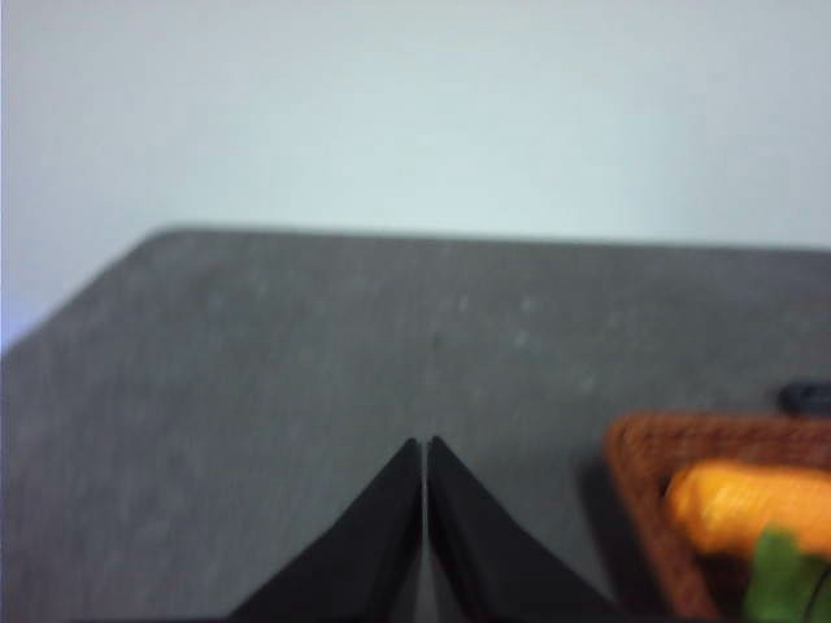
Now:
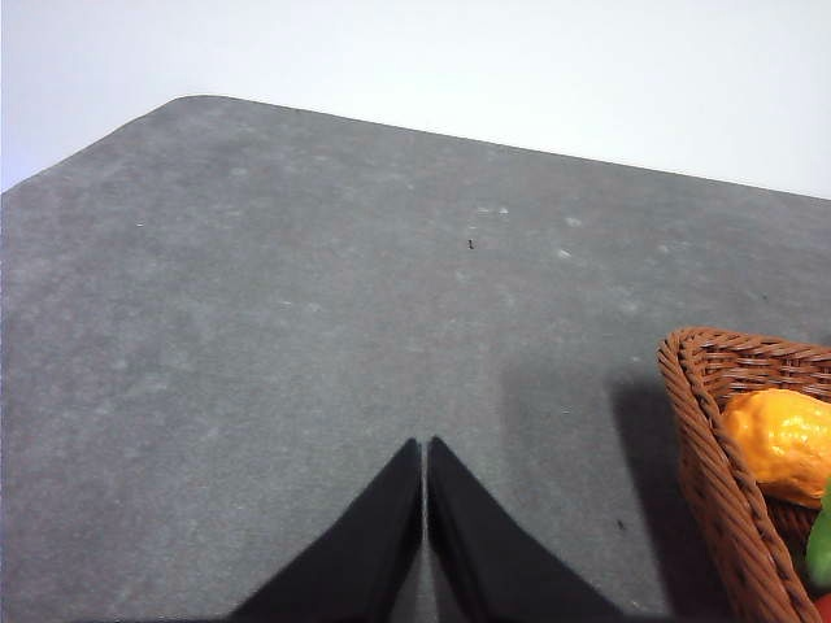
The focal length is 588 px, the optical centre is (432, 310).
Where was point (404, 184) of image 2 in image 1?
[370, 291]
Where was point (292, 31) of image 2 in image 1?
[253, 162]
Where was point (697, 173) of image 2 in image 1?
[638, 241]
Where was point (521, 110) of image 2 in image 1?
[469, 206]
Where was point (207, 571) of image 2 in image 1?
out of view
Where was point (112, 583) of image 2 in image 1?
out of view
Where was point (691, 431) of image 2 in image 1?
[635, 516]
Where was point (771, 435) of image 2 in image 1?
[709, 505]
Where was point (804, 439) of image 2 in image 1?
[738, 506]
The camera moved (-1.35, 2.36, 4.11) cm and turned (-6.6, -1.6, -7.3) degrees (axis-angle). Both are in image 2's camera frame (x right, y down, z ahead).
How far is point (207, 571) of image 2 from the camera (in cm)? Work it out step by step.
In image 1: out of view, so can't triangulate
Depth by eye ≈ 22.0 cm
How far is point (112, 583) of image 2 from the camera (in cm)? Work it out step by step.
In image 1: out of view, so can't triangulate
Depth by eye ≈ 21.1 cm
